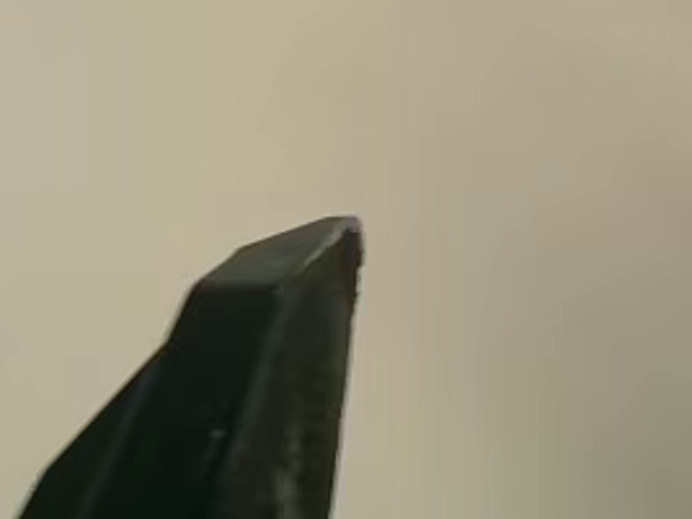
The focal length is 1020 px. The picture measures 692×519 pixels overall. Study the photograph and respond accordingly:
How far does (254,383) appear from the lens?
7.2 cm

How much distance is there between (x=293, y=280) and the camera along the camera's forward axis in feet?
0.269

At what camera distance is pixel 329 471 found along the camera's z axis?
8.9 cm

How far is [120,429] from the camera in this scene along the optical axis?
0.071m
